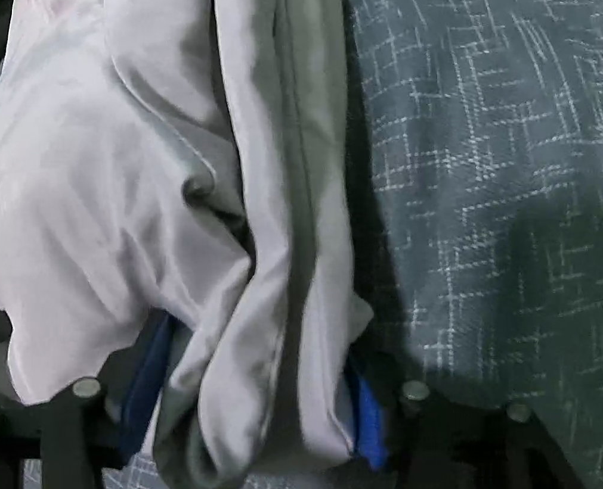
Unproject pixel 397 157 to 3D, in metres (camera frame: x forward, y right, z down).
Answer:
(0.112, 0.031, -0.027)

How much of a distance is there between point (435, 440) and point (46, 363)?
0.444 feet

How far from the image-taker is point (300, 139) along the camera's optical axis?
9.7cm

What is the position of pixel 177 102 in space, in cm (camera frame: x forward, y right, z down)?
(9.6, -3.5, -4.1)

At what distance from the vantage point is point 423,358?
102mm

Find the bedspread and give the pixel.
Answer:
[548, 55]

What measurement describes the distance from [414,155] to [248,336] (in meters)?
0.07

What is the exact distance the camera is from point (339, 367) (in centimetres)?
8.4

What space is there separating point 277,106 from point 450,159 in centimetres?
5.6

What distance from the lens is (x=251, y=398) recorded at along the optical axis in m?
0.08

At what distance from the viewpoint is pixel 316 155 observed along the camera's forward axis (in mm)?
97

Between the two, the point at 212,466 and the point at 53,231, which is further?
the point at 53,231

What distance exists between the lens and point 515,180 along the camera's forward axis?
0.324 feet

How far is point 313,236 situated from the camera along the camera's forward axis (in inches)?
3.65

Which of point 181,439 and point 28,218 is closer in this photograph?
point 181,439

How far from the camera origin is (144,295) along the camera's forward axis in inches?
3.95

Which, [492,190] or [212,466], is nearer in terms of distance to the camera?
[212,466]

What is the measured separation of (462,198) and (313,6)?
8.0 cm
